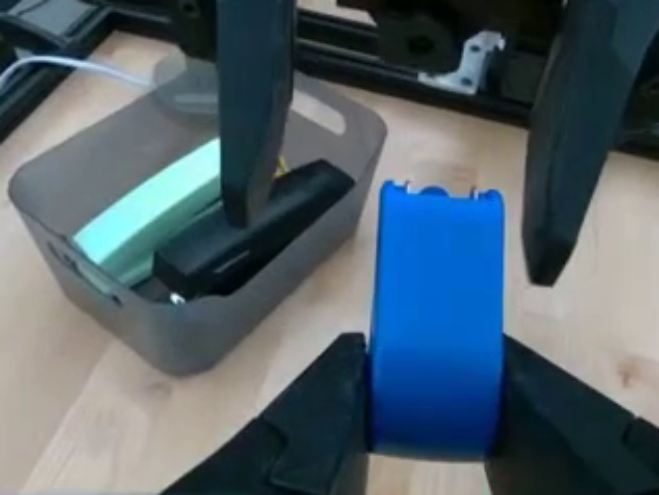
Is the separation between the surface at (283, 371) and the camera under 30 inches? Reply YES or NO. YES.
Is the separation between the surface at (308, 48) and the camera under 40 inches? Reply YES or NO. YES.
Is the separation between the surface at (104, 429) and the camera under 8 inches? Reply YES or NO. NO.
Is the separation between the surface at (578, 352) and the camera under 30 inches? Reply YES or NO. YES.
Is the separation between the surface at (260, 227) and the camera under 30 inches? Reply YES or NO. YES.
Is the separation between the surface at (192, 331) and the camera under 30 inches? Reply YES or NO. YES.
